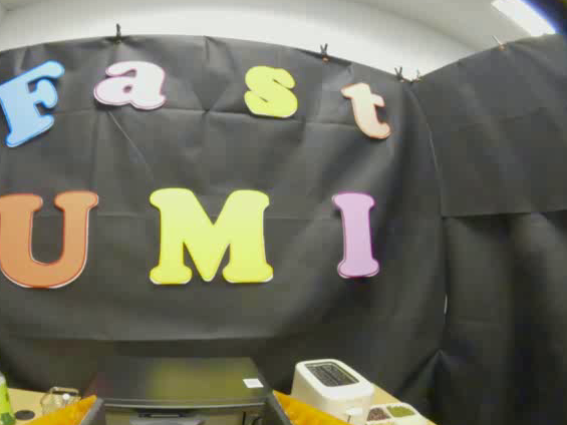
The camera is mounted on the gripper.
Query: Locate the white divided dish and estimate the distance from the camera (centimeters).
Result: (394, 419), 59 centimetres
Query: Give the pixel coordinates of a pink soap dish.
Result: Not in the image.
